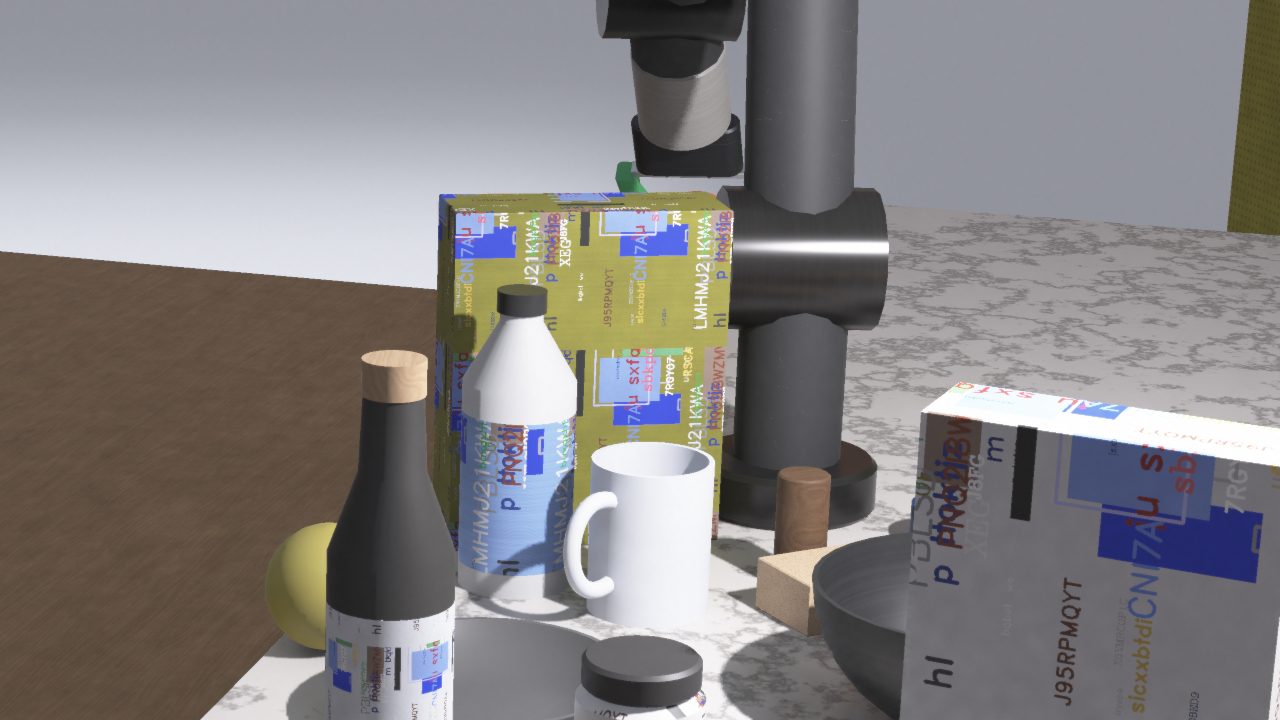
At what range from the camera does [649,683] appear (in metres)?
1.163

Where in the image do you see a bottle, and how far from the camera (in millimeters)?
(516, 455), 1538 millimeters

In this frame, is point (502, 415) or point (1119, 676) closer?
point (1119, 676)

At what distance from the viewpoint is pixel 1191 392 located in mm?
2090

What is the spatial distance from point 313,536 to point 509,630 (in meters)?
0.120

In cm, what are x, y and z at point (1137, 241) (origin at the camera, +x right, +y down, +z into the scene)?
(50.7, -12.1, 266.0)

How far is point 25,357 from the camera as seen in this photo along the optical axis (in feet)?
17.639

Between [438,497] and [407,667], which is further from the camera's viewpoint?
[438,497]

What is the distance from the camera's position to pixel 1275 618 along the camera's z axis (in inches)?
43.59

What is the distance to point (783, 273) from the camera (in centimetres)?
167.1

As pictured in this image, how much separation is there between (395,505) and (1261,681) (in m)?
0.390

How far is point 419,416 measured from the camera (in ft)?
3.905

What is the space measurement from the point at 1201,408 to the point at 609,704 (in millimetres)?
989

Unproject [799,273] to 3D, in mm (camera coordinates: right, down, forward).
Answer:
(102, -55, 1672)

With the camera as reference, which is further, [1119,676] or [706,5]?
[706,5]

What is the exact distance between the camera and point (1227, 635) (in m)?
1.118

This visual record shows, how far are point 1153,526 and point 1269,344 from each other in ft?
3.884

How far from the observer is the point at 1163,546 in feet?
3.676
